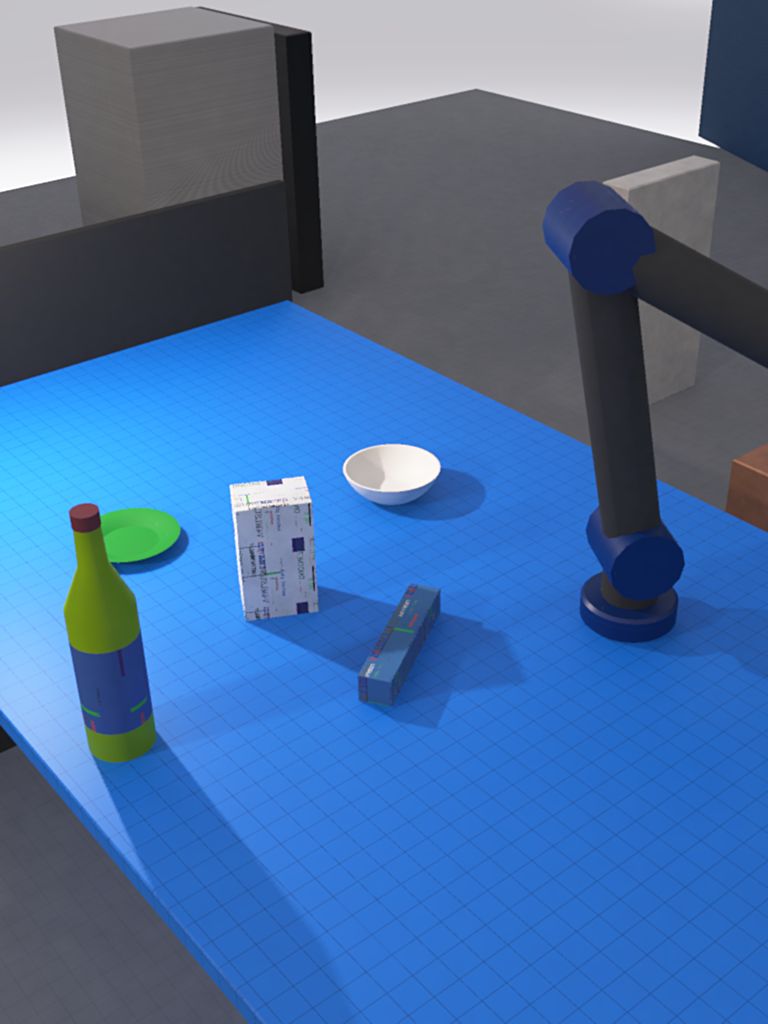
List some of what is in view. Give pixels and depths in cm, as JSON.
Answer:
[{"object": "bowl", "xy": [391, 473], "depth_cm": 191.1}, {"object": "plate", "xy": [137, 533], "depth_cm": 178.9}]

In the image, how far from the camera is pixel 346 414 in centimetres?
210.5

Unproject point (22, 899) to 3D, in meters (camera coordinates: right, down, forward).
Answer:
(-0.636, 0.682, 2.217)

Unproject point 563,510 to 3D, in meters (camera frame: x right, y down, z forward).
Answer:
(0.260, -0.002, 1.825)

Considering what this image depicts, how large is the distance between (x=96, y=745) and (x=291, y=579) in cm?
33.4

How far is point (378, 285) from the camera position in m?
4.73

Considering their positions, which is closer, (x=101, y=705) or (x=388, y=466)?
(x=101, y=705)

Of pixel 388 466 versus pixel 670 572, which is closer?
pixel 670 572

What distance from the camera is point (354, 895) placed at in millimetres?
1219

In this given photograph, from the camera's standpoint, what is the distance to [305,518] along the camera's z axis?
1.55m

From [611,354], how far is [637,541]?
9.47 inches

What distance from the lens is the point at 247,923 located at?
1.19 metres

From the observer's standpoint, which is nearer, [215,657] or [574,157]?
[215,657]

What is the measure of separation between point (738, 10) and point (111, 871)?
16.949 feet

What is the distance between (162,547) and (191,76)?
2.46 m

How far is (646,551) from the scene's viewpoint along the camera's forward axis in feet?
4.89

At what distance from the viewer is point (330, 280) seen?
478.7 cm

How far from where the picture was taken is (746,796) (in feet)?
4.34
